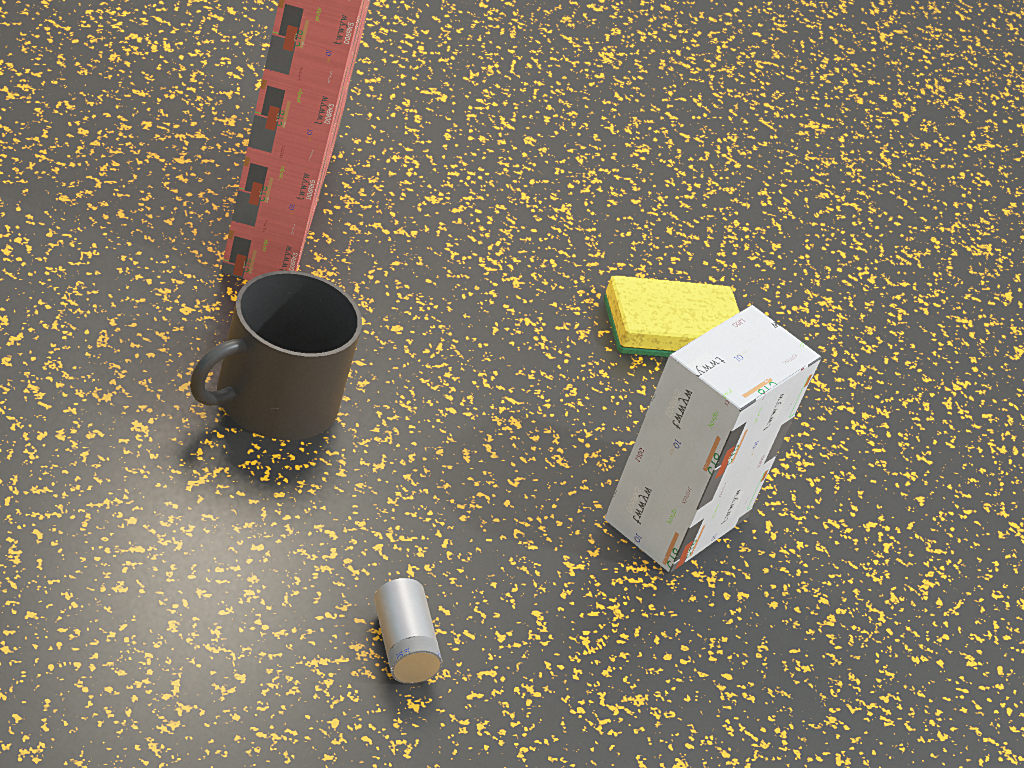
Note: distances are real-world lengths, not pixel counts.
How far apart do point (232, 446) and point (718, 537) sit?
1.144 ft

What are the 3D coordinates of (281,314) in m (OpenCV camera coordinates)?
(-0.163, -0.049, 1.603)

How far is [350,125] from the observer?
1860 millimetres

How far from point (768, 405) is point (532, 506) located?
0.622ft

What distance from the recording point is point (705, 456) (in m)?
1.503

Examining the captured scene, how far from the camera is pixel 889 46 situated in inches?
85.56

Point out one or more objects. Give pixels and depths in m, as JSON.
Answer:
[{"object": "mug", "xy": [278, 376], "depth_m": 1.531}, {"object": "battery", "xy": [407, 631], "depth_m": 1.426}]

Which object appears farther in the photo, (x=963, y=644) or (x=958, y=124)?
(x=958, y=124)

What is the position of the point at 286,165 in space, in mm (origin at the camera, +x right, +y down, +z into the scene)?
(-161, -156, 1613)

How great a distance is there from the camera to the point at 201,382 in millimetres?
1524

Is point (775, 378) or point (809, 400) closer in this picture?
point (775, 378)

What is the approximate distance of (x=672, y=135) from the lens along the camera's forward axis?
196.8 centimetres

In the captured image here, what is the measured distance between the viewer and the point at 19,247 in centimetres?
164.8

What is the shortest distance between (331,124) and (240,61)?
0.327 meters

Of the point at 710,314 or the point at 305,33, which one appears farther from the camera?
the point at 710,314

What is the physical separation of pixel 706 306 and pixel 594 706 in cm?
41.4

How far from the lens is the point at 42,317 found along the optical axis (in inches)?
63.00

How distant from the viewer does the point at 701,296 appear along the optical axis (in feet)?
5.805
